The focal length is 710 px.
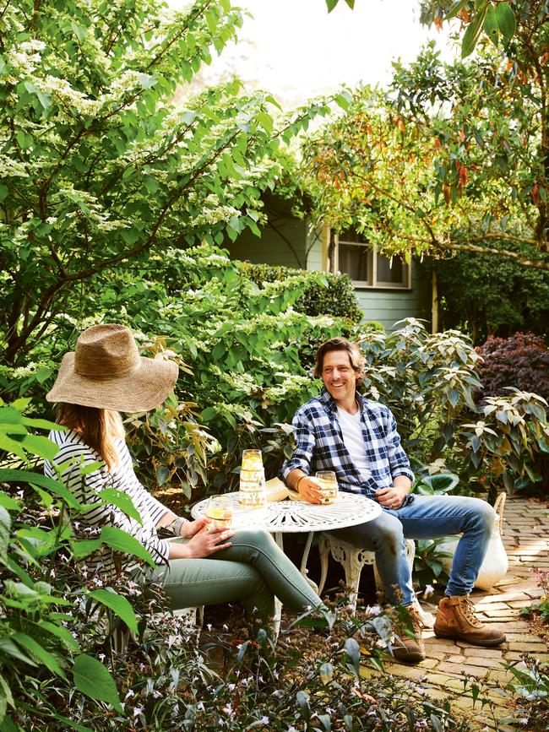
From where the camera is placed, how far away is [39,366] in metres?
3.34

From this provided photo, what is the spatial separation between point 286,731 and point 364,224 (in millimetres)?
8984

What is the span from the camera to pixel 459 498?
3.95 m

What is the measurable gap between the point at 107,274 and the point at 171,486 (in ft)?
4.84

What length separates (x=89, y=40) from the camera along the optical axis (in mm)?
3342

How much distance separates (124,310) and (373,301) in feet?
33.6

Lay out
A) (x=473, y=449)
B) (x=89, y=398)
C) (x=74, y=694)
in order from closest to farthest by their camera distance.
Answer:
(x=74, y=694) → (x=89, y=398) → (x=473, y=449)

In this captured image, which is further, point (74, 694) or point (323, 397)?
point (323, 397)

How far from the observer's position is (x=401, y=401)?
538 centimetres

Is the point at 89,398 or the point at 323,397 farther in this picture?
the point at 323,397

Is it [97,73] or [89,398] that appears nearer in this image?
[89,398]

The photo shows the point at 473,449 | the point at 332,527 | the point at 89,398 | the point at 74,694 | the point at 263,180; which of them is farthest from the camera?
the point at 473,449

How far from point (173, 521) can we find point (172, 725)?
63.1 inches

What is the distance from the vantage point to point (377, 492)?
3.95m

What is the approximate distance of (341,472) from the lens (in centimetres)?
405

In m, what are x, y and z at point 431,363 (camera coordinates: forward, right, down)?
(5.27, 1.16, -0.02)

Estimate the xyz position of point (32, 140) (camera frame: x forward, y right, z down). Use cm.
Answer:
(322, -110, -102)

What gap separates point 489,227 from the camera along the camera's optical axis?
23.4 feet

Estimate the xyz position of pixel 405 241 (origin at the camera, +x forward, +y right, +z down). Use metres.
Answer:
(7.86, 1.45, -1.38)

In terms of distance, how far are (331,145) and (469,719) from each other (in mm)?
5782

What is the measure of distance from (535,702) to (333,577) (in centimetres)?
205

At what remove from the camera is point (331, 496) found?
3568mm

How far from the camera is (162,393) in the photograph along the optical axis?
293 centimetres
